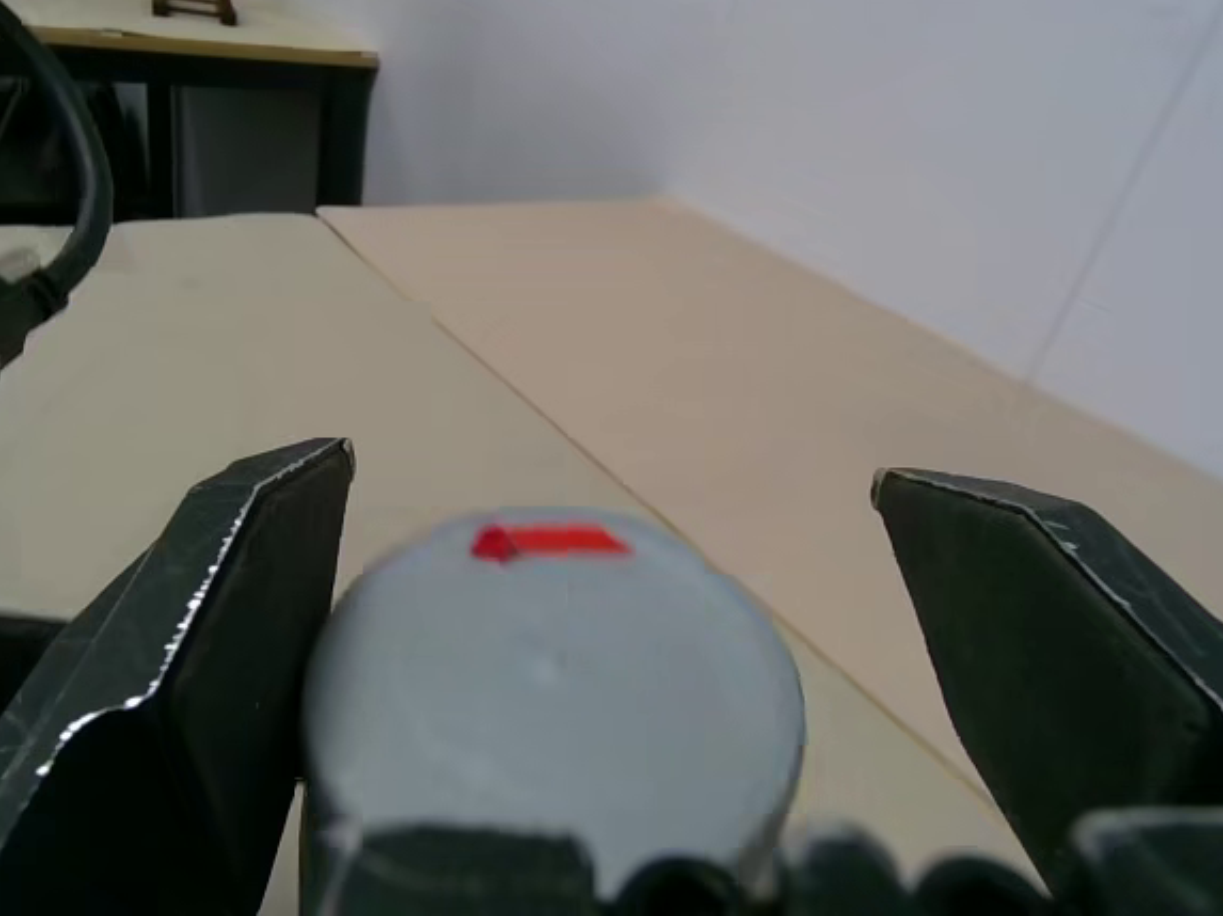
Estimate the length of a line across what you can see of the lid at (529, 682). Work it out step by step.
Real span ≈ 4.3 cm
Endpoints: (326, 630), (798, 751)
Span in the image = √((798 − 326)² + (751 − 630)²) = 487 px
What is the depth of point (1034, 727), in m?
0.073
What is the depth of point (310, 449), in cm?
8.9
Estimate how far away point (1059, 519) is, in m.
0.073
